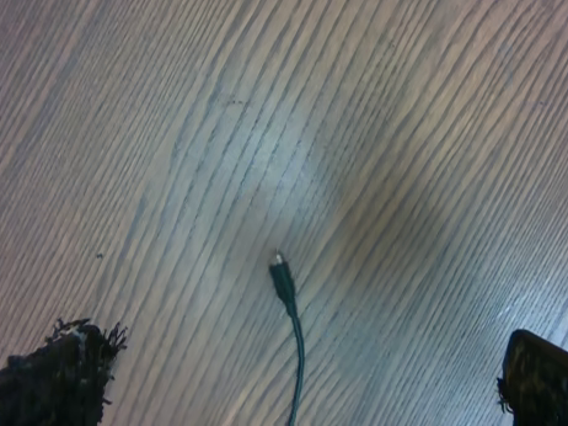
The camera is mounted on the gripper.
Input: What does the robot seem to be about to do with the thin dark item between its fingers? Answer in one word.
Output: Grasping
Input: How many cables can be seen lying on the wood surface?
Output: There is one cable.
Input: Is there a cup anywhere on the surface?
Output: No, there is no cup in view.
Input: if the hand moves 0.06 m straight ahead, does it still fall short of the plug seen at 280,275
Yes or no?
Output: yes
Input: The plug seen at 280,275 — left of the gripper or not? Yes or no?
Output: yes
